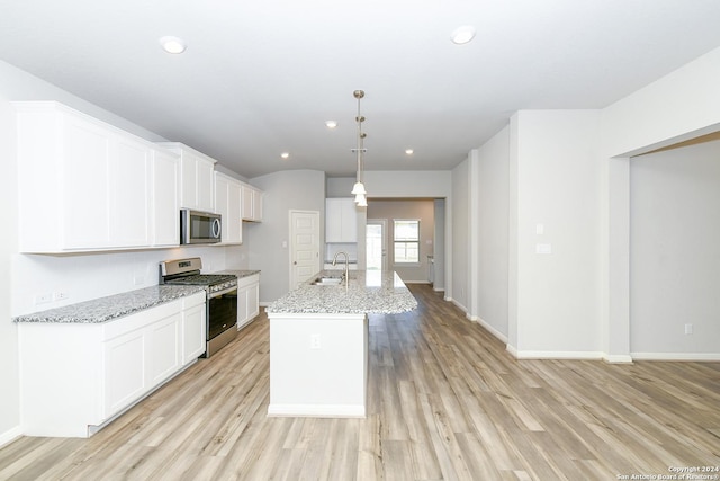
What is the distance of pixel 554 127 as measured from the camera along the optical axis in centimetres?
375

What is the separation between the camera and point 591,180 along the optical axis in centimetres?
375

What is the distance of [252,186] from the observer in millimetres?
6066

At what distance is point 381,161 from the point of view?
237 inches

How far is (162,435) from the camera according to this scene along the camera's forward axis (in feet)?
7.65

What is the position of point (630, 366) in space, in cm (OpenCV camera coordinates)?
(296, 138, 353)

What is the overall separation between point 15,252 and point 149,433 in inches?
63.7

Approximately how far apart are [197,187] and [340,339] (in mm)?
2808

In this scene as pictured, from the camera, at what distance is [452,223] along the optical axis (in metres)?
6.98

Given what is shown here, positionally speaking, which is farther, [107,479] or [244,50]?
[244,50]

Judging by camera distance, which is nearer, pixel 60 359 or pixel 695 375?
pixel 60 359

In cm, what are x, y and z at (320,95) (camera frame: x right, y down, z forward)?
(-39, -142, 316)

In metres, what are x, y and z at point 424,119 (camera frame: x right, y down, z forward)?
(0.77, -1.44, 3.86)

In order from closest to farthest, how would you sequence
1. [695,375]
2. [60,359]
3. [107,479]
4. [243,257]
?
[107,479], [60,359], [695,375], [243,257]

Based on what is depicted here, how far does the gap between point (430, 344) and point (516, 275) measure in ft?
4.68

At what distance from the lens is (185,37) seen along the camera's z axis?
2.20 metres

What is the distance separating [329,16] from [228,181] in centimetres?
347

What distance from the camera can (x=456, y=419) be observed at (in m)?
2.51

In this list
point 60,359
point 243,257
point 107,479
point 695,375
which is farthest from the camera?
point 243,257

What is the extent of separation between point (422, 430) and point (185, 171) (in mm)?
3617

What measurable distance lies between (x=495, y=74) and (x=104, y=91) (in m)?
3.44

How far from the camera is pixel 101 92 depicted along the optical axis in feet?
9.42
